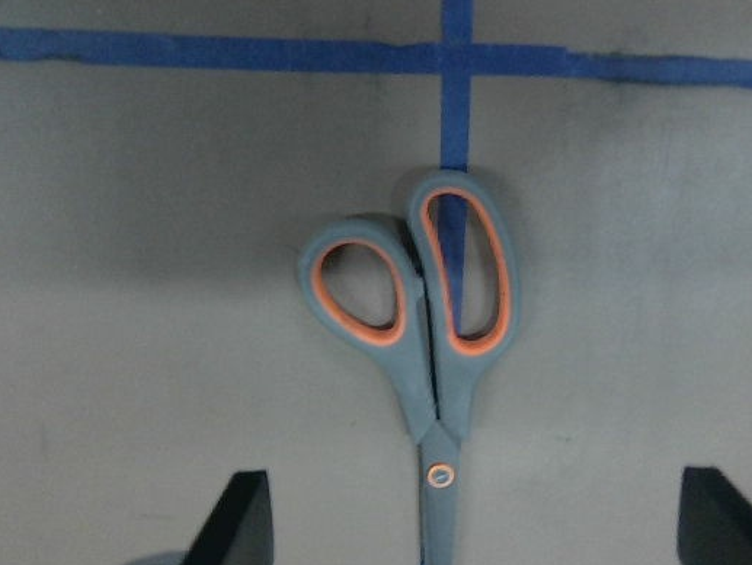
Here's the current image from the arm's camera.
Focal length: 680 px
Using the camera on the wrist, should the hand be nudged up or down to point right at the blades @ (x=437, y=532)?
Down
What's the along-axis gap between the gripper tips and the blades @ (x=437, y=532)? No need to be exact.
5 in
